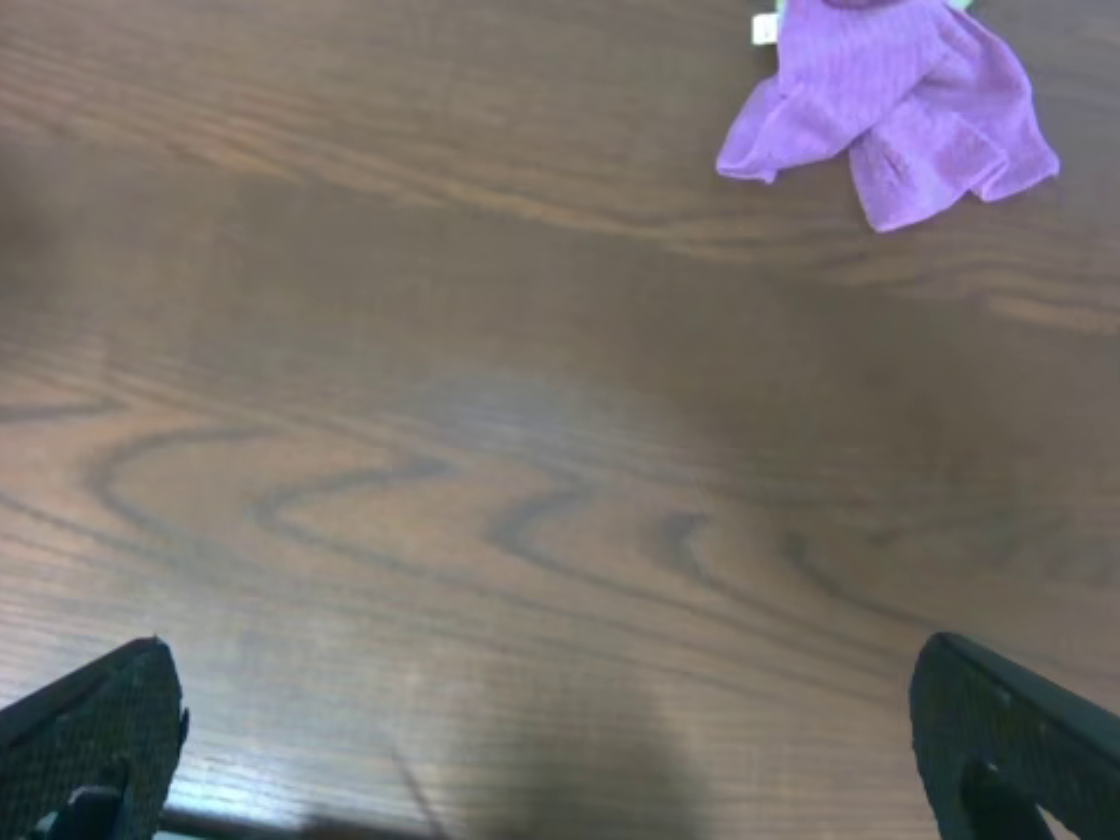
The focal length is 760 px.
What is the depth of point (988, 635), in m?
0.435
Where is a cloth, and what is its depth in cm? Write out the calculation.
Position in the image: (901, 82)
Opposite edges: (781, 70), (1059, 167)
Size in the image = √((1059 − 781)² + (167 − 70)²) = 294 px
Real size ≈ 21.4 cm
Distance from the camera = focal length × real size ÷ size in the image = 760 × 21.4 ÷ 294 = 55.3 cm
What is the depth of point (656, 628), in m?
0.424
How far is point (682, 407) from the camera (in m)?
0.473
